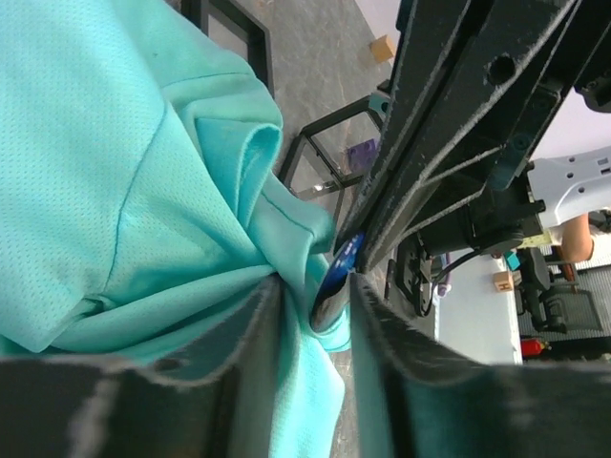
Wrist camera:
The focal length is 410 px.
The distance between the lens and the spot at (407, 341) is 3.3in.
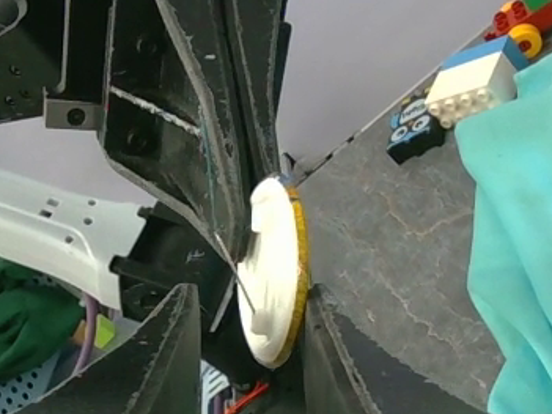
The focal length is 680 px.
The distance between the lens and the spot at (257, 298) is 6.1in.
